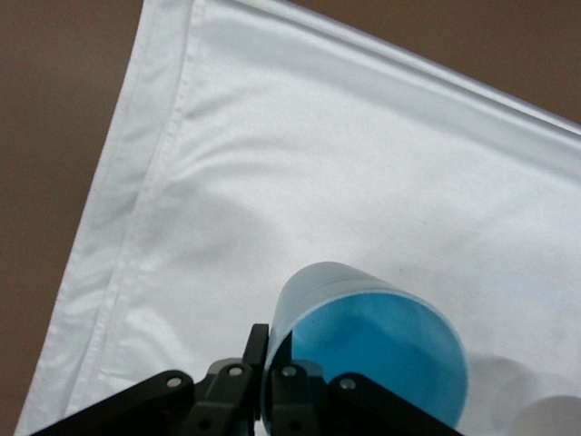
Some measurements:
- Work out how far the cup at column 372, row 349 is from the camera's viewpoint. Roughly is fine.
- 8 inches
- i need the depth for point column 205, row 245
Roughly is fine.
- 12 inches
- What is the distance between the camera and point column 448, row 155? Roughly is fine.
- 12 inches
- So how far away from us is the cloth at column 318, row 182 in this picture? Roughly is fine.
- 12 inches
